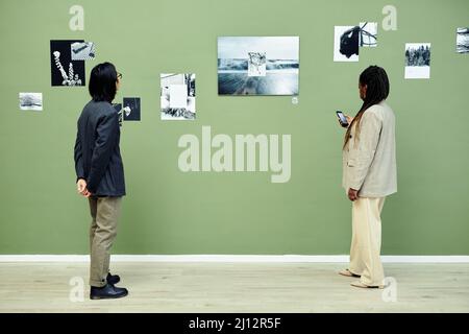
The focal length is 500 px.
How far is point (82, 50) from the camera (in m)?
4.000
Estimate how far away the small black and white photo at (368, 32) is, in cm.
397.9
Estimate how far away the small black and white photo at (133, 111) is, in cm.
403.9
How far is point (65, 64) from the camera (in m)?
4.016
